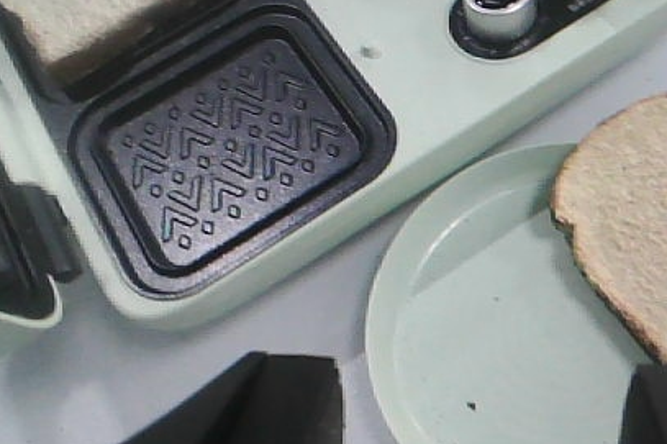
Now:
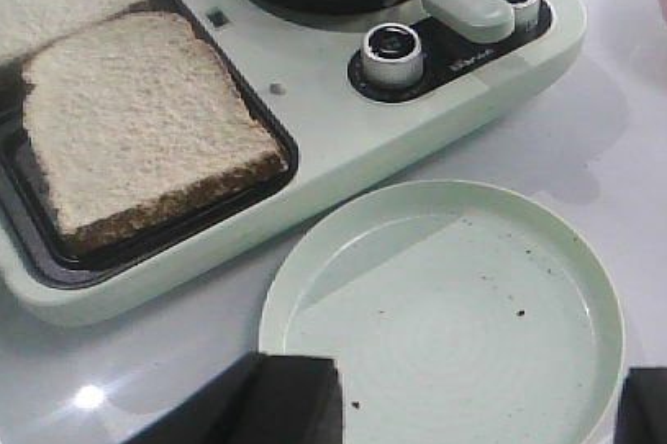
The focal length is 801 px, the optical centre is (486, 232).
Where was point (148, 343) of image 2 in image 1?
[259, 335]
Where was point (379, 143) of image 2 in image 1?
[485, 111]
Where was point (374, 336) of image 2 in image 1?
[491, 328]
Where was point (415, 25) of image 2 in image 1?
out of view
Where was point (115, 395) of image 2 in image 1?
hidden
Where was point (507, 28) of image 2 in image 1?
out of view
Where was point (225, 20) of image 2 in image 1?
out of view
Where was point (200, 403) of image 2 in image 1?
on the gripper
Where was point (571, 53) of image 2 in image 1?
out of view
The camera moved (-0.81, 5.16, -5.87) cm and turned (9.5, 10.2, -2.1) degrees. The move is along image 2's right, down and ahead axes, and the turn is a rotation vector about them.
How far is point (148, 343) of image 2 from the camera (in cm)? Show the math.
In image 1: (259, 335)
Lens distortion: small
Without the rotation = (259, 335) rotated by (-9.5, -10.2, 2.1) degrees = (76, 475)
Shift in y = 475 - 343 = 132 px
Pixels from centre = 475 - 232 = 243 px
Depth = (focal length * move down - pixels from centre * move ahead) / shift = (801 * 5.16 - 243 * (-5.87)) / 132 = (4133.16 - (-1426.41)) / 132 = 5559.57 / 132 = 42.1 cm
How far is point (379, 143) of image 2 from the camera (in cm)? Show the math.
In image 1: (485, 111)
Lens distortion: small
Without the rotation = (485, 111) rotated by (-9.5, -10.2, 2.1) degrees = (343, 242)
Shift in y = 242 - 143 = 99 px
Pixels from centre = 242 - 232 = 10 px
Depth = (focal length * move down - pixels from centre * move ahead) / shift = (801 * 5.16 - 10 * (-5.87)) / 99 = (4133.16 - (-58.7)) / 99 = 4191.86 / 99 = 42.3 cm
